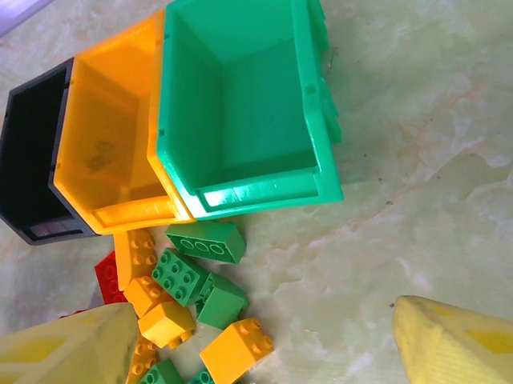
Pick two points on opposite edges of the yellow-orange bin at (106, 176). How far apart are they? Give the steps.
Actual span ≈ 18.4 cm
Edge pixels: (100, 43), (128, 230)
Apparent span = √((128 − 100)² + (230 − 43)²) = 189 px
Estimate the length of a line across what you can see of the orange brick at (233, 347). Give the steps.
Actual span ≈ 3.1 cm
Edge pixels: (221, 333), (249, 367)
Apparent span = √((249 − 221)² + (367 − 333)²) = 44 px
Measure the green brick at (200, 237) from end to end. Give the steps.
Actual span ≈ 7.0 cm
Edge pixels: (166, 232), (245, 245)
Apparent span = √((245 − 166)² + (245 − 232)²) = 80 px
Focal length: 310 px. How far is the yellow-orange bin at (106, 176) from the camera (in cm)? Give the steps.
Depth = focal length × actual span ÷ apparent span = 310 × 18.4 ÷ 189 = 30.2 cm
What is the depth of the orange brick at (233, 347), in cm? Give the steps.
Depth = focal length × actual span ÷ apparent span = 310 × 3.1 ÷ 44 = 21.8 cm
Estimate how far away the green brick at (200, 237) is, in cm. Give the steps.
Depth = focal length × actual span ÷ apparent span = 310 × 7.0 ÷ 80 = 27.1 cm
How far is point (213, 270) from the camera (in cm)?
28.4
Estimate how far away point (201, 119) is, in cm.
26.8
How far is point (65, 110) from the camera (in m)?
0.301
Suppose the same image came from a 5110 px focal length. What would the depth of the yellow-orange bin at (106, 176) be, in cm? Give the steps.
Depth = focal length × actual span ÷ apparent span = 5110 × 18.4 ÷ 189 = 497.5 cm
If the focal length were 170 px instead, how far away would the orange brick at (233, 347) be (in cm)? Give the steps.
Depth = focal length × actual span ÷ apparent span = 170 × 3.1 ÷ 44 = 12.0 cm
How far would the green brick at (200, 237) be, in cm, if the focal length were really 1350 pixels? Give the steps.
Depth = focal length × actual span ÷ apparent span = 1350 × 7.0 ÷ 80 = 118.1 cm
